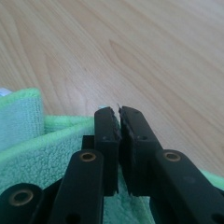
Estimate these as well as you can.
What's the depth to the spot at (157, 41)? Its depth is about 18.7 centimeters.
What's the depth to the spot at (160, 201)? Its depth is about 6.5 centimeters.
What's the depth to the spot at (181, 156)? Its depth is about 7.3 centimeters.
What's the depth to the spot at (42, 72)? Its depth is about 17.0 centimeters.
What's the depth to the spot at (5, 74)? Its depth is about 16.9 centimeters.
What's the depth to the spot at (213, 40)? Its depth is about 18.8 centimeters.
